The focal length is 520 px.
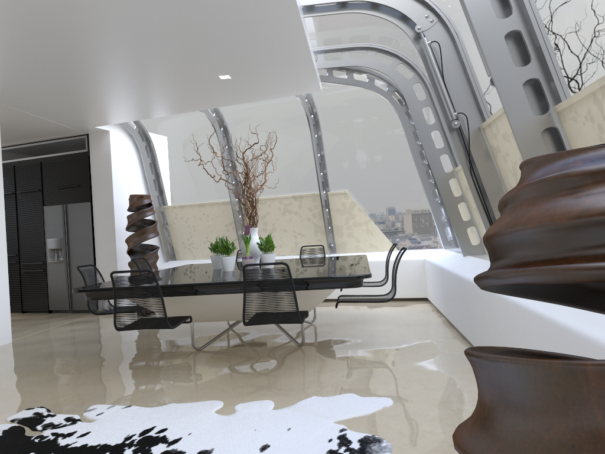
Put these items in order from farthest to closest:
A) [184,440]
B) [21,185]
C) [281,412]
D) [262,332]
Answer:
[21,185], [262,332], [281,412], [184,440]

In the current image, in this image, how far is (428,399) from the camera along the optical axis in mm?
3361

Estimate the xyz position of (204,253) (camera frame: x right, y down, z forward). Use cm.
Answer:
(-175, 48, 940)

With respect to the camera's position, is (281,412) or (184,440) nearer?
(184,440)

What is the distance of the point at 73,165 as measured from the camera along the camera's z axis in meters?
8.58

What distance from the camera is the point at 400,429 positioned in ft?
9.49

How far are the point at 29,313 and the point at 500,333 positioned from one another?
8.10 meters

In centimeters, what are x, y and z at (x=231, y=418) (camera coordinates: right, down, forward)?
(-43, 117, 320)

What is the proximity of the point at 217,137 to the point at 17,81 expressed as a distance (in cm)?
323

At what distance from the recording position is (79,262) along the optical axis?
855cm

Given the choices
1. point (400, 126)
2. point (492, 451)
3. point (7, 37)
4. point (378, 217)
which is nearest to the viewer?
point (492, 451)

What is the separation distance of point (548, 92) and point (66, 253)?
785cm

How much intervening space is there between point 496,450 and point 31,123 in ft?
26.7

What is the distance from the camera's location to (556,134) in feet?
9.98

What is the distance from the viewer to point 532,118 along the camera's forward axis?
9.77 ft

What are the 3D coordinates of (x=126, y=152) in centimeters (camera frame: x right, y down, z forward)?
(-291, -124, 866)

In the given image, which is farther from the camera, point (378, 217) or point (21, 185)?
point (21, 185)

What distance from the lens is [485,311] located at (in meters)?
3.97

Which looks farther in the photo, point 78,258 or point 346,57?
point 78,258

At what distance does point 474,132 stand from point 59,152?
27.0 feet

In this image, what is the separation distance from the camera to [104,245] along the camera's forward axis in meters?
8.38

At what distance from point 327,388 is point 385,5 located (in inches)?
126

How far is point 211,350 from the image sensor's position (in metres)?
5.20
